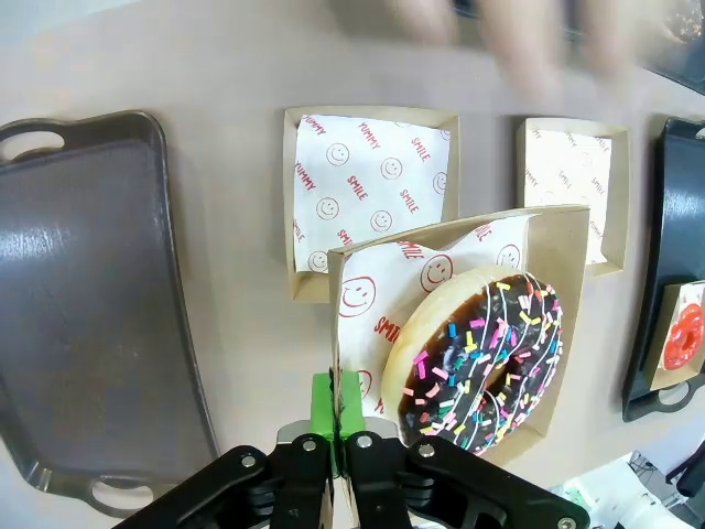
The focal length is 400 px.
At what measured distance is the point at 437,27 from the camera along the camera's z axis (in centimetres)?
29.8

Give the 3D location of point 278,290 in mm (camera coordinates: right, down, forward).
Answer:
(-56, 15, 332)

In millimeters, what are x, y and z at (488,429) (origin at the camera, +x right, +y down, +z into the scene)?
(68, 74, 172)

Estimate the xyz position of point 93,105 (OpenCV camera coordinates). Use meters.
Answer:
(-0.211, -0.141, 0.268)

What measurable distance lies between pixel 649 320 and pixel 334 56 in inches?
17.83

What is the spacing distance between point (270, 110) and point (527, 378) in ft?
0.861

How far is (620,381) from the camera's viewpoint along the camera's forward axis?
1.399 feet

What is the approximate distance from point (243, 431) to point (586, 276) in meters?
0.382

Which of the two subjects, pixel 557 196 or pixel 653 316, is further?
pixel 653 316

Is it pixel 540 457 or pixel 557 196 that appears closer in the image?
pixel 557 196

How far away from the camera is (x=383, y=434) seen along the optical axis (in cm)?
10.7

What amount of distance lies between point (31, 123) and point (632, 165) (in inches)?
22.71

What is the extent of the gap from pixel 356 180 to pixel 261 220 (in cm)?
8.4

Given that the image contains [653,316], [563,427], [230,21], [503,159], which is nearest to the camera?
[230,21]

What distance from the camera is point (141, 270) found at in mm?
306

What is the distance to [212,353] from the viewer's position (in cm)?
34.0

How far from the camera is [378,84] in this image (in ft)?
1.000

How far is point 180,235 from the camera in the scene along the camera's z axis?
31.0 centimetres

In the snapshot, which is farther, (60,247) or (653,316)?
(653,316)

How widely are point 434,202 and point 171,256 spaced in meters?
0.222

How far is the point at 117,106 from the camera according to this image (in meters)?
0.273

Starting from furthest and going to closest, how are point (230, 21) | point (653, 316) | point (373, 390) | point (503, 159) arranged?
point (653, 316), point (503, 159), point (230, 21), point (373, 390)

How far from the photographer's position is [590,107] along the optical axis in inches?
13.27
